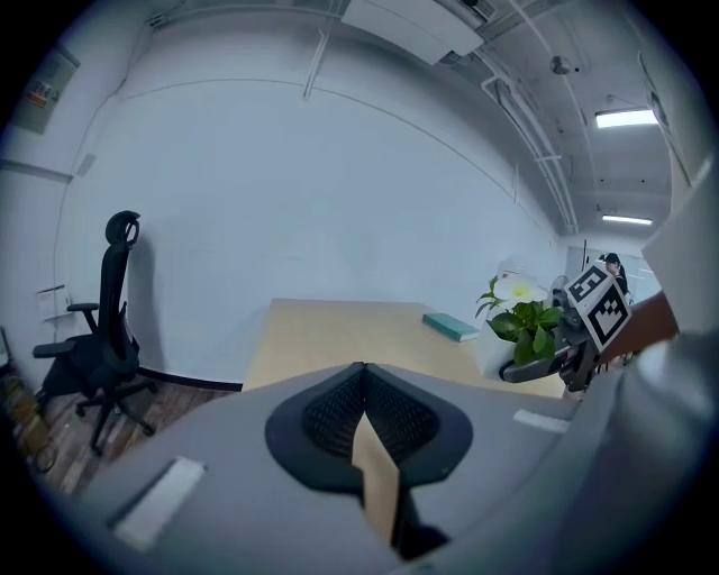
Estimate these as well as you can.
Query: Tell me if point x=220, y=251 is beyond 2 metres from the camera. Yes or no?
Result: No.
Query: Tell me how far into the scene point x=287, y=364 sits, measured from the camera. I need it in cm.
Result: 37.1 centimetres.
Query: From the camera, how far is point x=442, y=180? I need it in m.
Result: 1.142 metres.
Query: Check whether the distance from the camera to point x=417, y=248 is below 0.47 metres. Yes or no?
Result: No.
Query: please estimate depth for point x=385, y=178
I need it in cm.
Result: 98.6 centimetres.
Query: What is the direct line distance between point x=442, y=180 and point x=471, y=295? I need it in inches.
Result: 44.2 inches.
